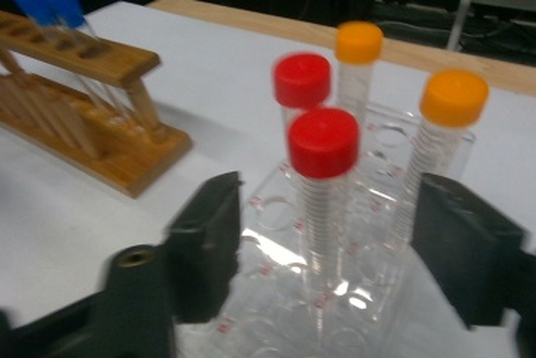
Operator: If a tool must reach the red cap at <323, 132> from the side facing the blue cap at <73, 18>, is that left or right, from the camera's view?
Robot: Left
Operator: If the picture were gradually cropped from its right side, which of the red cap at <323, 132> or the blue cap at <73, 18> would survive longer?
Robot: The blue cap
